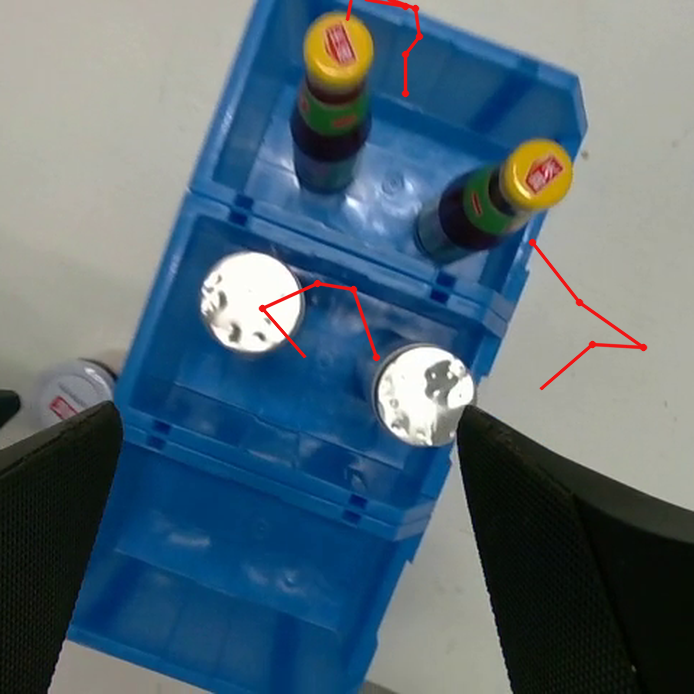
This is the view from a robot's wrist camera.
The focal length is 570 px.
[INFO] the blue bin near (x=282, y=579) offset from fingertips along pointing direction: 7 cm
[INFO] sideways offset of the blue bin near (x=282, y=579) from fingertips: Left: 2 cm
